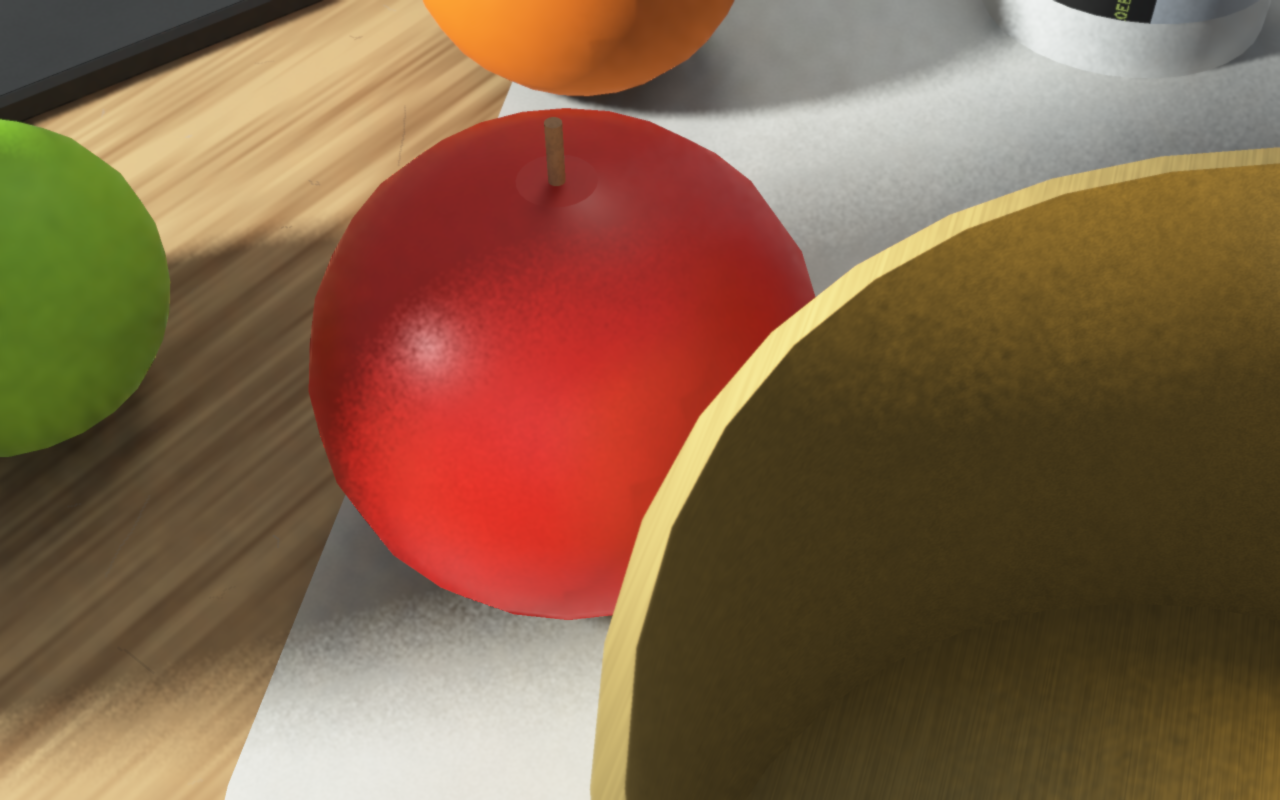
estimated depth of the spot at (907, 728)	9.3 inches
camera-to-spot at (284, 555) distance	10.4 inches
the spot at (903, 500) distance from lens	8.3 inches
deeper of the spot at (691, 732) and the spot at (407, 512)	The spot at (407, 512)
the spot at (1077, 550) camera depth	9.4 inches
the spot at (360, 311) camera depth	8.5 inches
